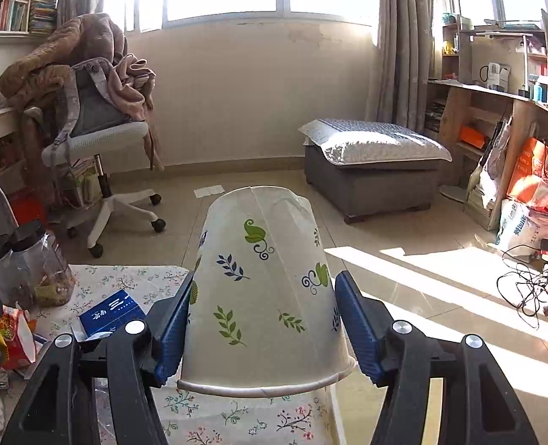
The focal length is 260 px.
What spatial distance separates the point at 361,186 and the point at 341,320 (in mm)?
1010

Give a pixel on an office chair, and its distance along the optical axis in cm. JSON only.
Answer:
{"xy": [100, 138], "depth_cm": 77.0}

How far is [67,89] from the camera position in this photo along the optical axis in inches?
28.67

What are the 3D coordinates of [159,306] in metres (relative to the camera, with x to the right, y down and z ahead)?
(-0.043, 0.032, 0.089)

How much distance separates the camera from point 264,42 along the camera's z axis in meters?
1.337

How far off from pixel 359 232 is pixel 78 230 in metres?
1.361

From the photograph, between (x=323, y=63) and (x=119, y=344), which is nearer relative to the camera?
(x=119, y=344)

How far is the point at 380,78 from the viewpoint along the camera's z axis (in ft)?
4.298

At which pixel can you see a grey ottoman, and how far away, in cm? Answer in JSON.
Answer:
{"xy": [372, 171], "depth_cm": 102.6}

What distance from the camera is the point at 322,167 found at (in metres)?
1.261

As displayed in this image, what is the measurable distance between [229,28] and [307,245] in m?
1.698

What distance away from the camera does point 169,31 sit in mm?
1227

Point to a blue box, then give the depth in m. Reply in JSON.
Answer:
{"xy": [112, 311], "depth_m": 0.337}

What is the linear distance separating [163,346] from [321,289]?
0.061m

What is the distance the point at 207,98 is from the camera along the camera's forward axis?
4.882ft

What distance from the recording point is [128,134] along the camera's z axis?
0.845 m

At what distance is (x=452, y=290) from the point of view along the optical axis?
71.8 centimetres

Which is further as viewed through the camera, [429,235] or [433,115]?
[433,115]

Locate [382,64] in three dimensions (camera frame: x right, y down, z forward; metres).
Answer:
(0.654, -0.939, 1.256)

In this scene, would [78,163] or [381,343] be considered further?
[78,163]
